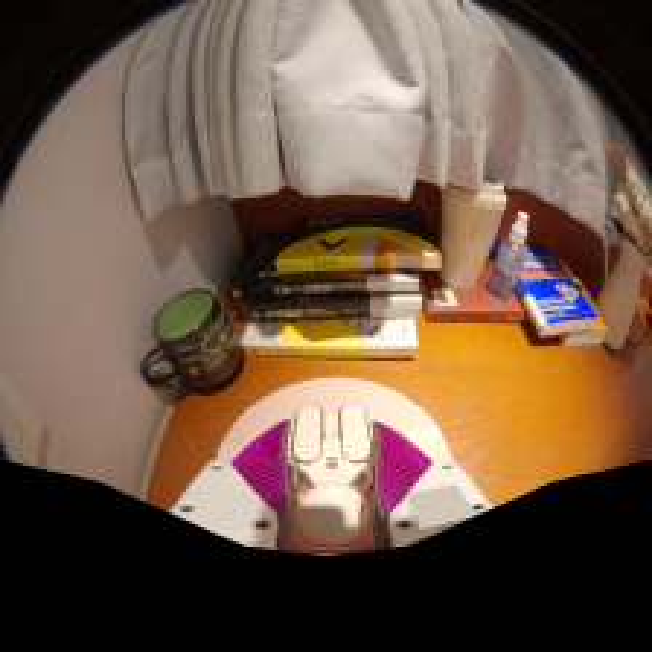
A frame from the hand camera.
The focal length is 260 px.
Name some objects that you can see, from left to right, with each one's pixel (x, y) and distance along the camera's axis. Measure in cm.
- black mug: [196, 333]; 22.4 cm
- book: [257, 277]; 31.9 cm
- book: [301, 307]; 30.3 cm
- book: [304, 339]; 30.1 cm
- book: [385, 240]; 31.0 cm
- book: [443, 304]; 31.5 cm
- beige travel cup: [470, 222]; 25.3 cm
- clear spray bottle: [502, 283]; 28.7 cm

